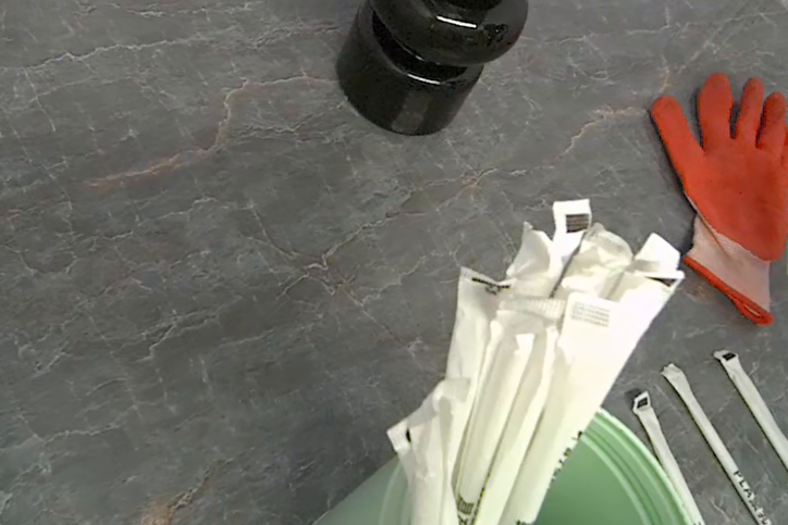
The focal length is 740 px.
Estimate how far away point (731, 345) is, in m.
0.494
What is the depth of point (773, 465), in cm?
45.4
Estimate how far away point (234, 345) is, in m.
0.378
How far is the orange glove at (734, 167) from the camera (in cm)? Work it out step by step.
Actual size ≈ 20.8 cm
Edges: (713, 75), (771, 323)
Size in pixels = √((771 - 713)² + (323 - 75)²) = 255 px
Depth = focal length · actual size / size in pixels = 740 · 20.8 / 255 = 60.4 cm
